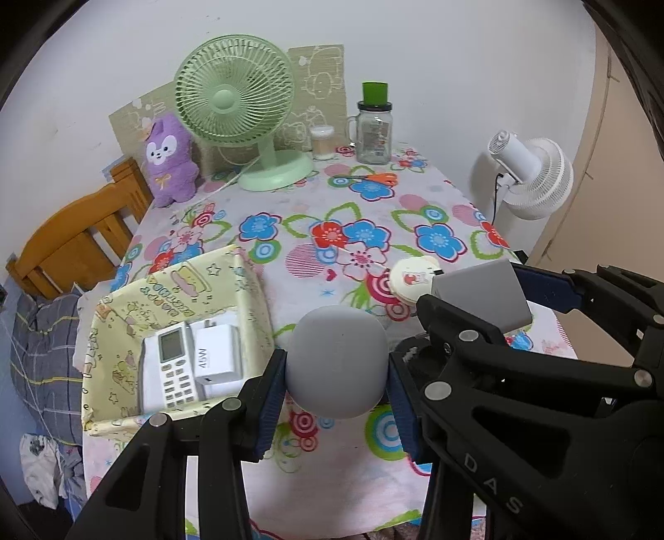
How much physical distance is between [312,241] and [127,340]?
29.0 centimetres

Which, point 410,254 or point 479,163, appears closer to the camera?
point 410,254

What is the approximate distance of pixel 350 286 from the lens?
0.312 metres

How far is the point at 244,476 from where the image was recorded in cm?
18.5

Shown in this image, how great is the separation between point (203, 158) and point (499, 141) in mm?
794

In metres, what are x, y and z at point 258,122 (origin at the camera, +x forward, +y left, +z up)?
(0.330, 0.121, 0.268)

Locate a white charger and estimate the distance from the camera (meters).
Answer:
(218, 357), 0.225 meters

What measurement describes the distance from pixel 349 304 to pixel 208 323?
6.66 inches

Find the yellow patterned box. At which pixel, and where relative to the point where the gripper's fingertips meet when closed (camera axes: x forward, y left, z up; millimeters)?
[174, 291], offset (105, 170, 34)

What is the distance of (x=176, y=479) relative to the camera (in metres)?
0.047

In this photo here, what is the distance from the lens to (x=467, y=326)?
8.5cm

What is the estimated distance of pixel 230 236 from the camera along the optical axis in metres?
0.389

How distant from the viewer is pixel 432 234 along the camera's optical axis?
362mm

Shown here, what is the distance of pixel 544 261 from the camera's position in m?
1.018

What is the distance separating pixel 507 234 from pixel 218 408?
1.341m

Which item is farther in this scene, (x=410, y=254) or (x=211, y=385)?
(x=410, y=254)

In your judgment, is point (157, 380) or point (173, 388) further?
point (157, 380)

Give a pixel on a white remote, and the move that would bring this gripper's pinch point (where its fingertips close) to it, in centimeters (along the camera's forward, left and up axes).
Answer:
[172,366], offset (9.7, 17.4, -4.7)

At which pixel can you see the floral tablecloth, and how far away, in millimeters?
(332, 233), 374 millimeters

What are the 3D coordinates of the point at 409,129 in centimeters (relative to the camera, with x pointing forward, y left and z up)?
(57.8, -20.6, 44.1)

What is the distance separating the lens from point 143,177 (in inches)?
19.42
